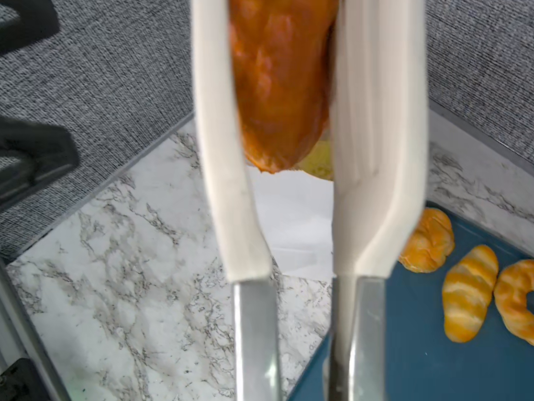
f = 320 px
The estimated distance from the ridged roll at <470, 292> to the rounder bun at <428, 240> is 79 millimeters.
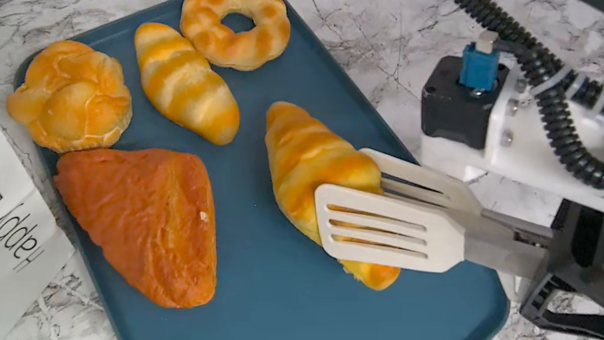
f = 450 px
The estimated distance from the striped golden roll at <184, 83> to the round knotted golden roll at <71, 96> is 87 millimeters.
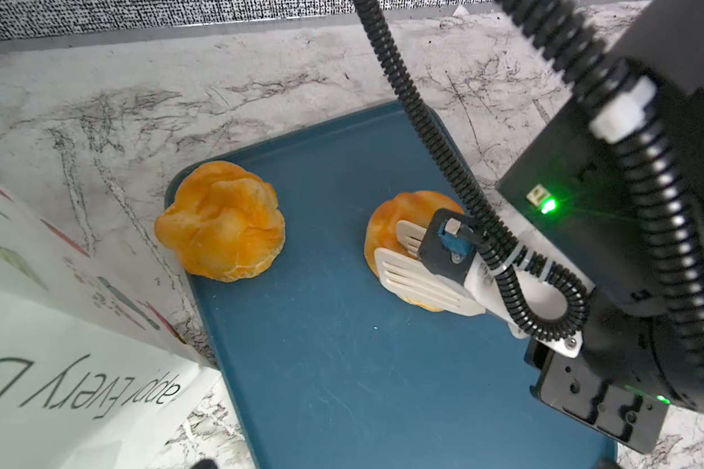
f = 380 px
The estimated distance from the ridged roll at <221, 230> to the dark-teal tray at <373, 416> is 176 millimeters.
